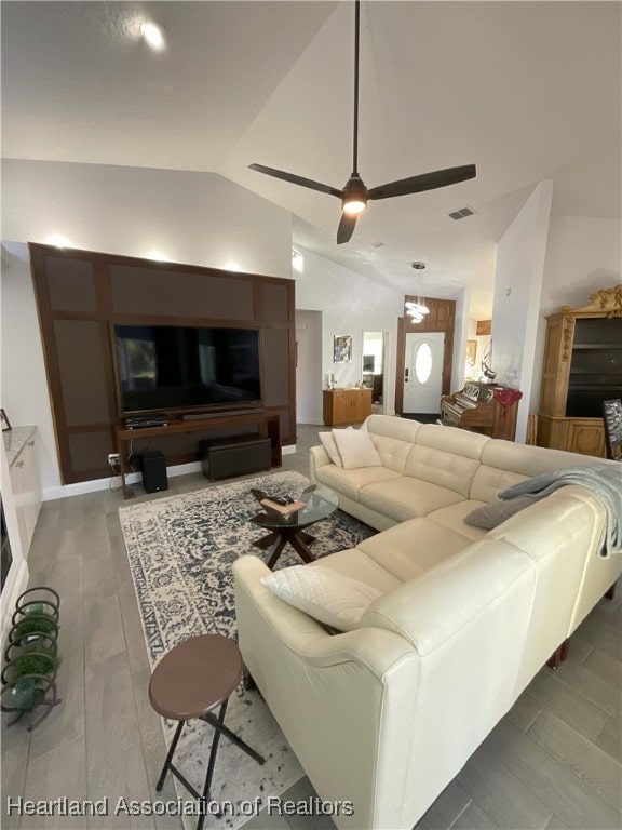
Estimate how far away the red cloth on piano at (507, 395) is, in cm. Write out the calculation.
Endpoints: (493, 397), (522, 397)
Actual size ≈ 30.8 cm
Size in the image = 522 - 493 = 29 px
Focal length ≈ 340 px
Distance = focal length × actual size / size in the image = 340 × 30.8 / 29 = 361.1 cm
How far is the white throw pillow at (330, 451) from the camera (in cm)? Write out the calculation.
Endpoints: (323, 431), (336, 466)
Actual size ≈ 35.1 cm
Size in the image = √((336 - 323)² + (466 - 431)²) = 37 px
Distance = focal length × actual size / size in the image = 340 × 35.1 / 37 = 322.5 cm
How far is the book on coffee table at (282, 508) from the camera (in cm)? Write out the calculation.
Endpoints: (260, 504), (304, 506)
Actual size ≈ 30.7 cm
Size in the image = √((304 - 260)² + (506 - 504)²) = 44 px
Distance = focal length × actual size / size in the image = 340 × 30.7 / 44 = 237.2 cm
